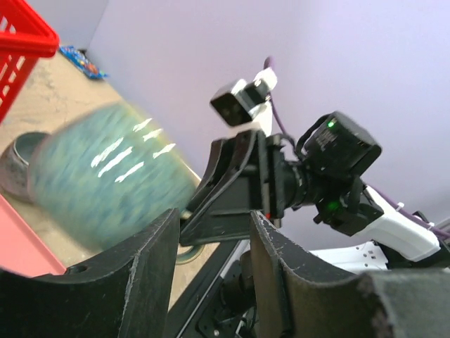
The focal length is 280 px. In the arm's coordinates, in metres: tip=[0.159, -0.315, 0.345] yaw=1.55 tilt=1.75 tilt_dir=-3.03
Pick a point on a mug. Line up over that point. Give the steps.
Mug: pixel (106, 183)
Where the gripper would land: below the picture
Error right in the picture: about -0.056 m
Error up in the picture: about 0.034 m
Picture right, in the arm's axes = (cos(yaw), sin(yaw)) = (cos(1.55), sin(1.55)) = (0.021, 1.000)
Picture up, in the arm's axes = (-sin(yaw), cos(yaw)) = (-1.000, 0.021)
Move = error right * picture right + error up * picture up = -0.056 * (0.021, 1.000) + 0.034 * (-1.000, 0.021) = (-0.035, -0.055) m
New position = tip + move = (0.159, -0.315) + (-0.035, -0.055) = (0.124, -0.370) m
Length of the move = sqrt((-0.035)^2 + (-0.055)^2) = 0.065 m
Lined up before moving (within 0.02 m)? 0.065 >= 0.02, so no
